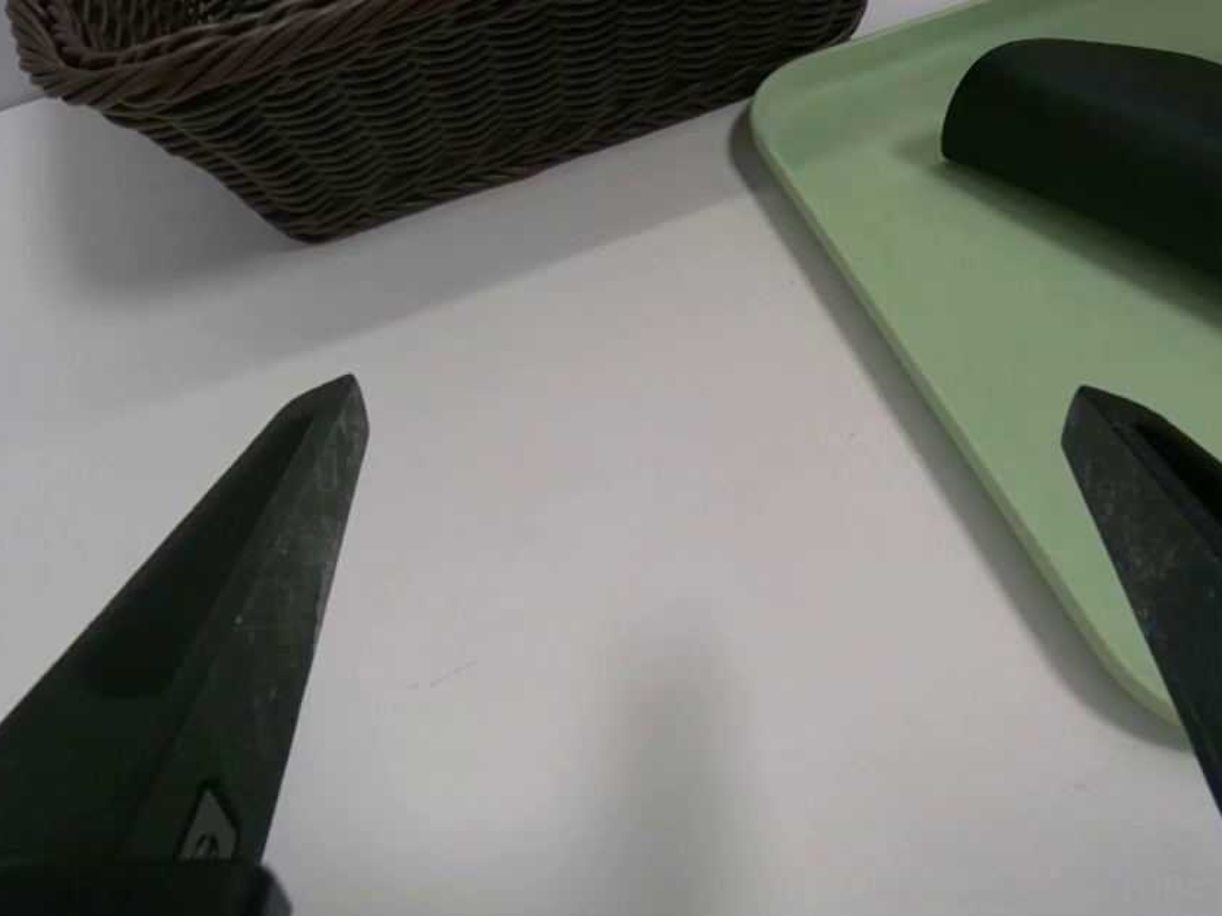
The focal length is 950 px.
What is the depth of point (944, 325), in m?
0.284
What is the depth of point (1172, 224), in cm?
27.0
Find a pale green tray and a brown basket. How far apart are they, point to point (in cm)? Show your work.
Pale green tray: at (1028, 306), depth ≈ 28.5 cm
Brown basket: at (378, 57), depth ≈ 27.0 cm
Difference in the image plane ≈ 20.5 cm
Depth difference = 28.5 − 27.0 = 1.5 cm
Total distance = √(difference in the image plane² + depth difference²) = √(20.5² + 1.5²) = 20.6 cm
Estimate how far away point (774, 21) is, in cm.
32.6
